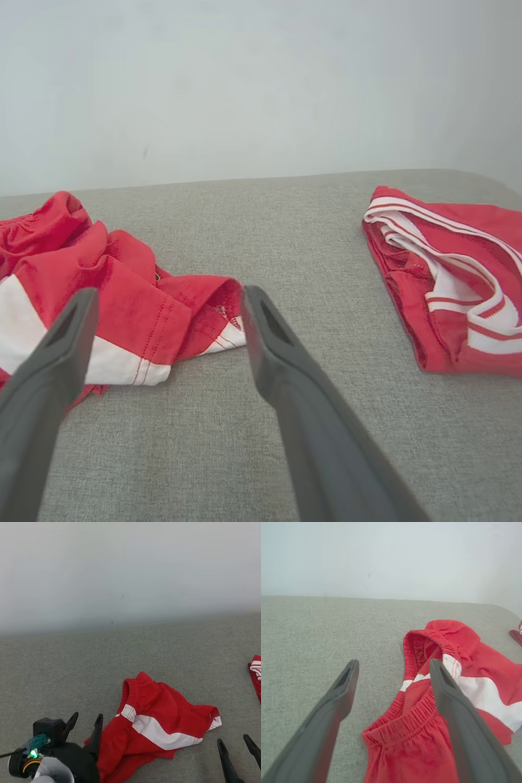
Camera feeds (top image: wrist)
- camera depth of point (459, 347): 22 centimetres
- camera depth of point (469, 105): 62 centimetres
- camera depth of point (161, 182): 63 centimetres
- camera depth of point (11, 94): 51 centimetres
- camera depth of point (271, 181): 46 centimetres
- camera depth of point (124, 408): 19 centimetres
